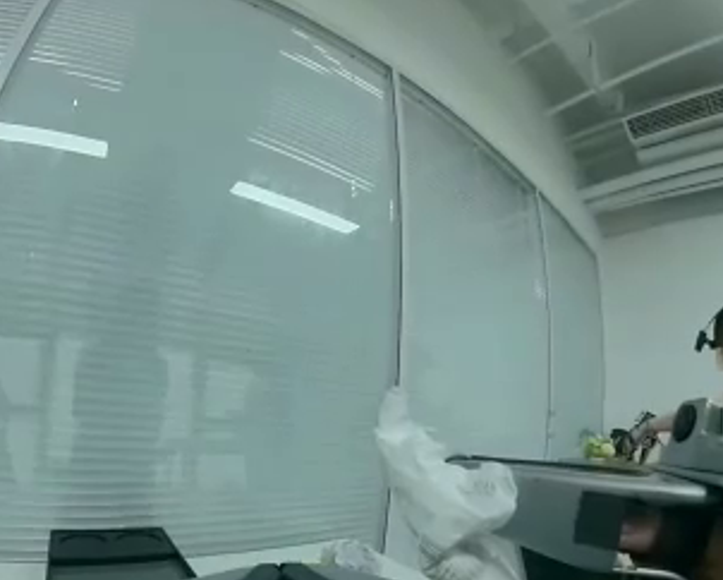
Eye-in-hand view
Depth of the spot at pixel column 264, row 334 from the viewer, in m? Roughly is fine.
Answer:
0.7 m
Tell me the distance from the viewpoint to the spot at pixel column 94, row 458. Use m. Roughly is fine.
Answer:
0.5 m
Work out how far the spot at pixel column 326, row 202 is from the camera's viewpoint. Use m. Roughly is fine.
Answer:
1.0 m
From where this photo was taken, how far away is the spot at pixel column 496, row 274, in m? Roughly is fine.
Answer:
1.5 m
Would you say the spot at pixel column 542, row 456 lies more than 1 m from where the camera is? Reply YES or NO.
Answer:
YES
How far away from the viewer does the spot at pixel column 578, row 346 sit, in m? Roughly is fine.
Answer:
2.0 m
